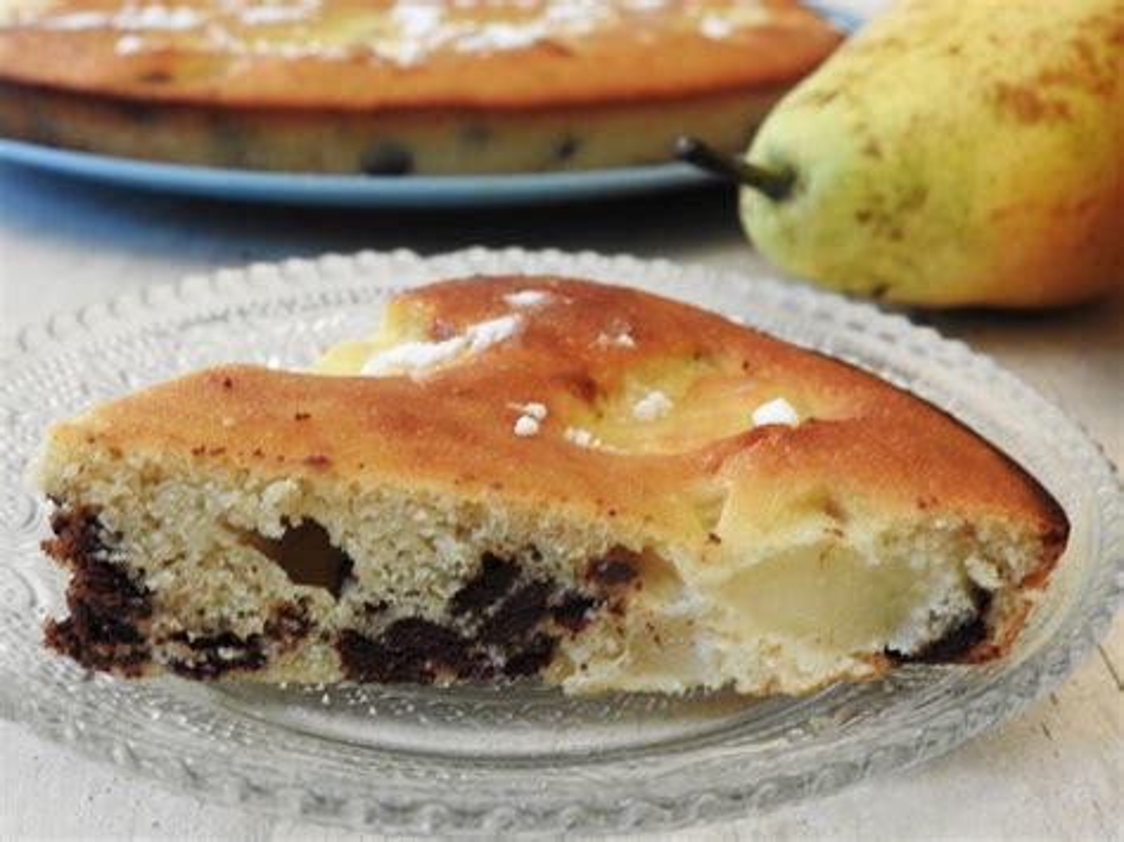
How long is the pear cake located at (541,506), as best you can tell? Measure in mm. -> My estimate is 122 mm.
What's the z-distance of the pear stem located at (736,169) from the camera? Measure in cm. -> Around 45.0 cm.
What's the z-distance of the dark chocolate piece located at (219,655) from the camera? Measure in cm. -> About 34.1 cm.
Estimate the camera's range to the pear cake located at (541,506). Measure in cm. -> The pear cake located at (541,506) sits about 32.9 cm away.
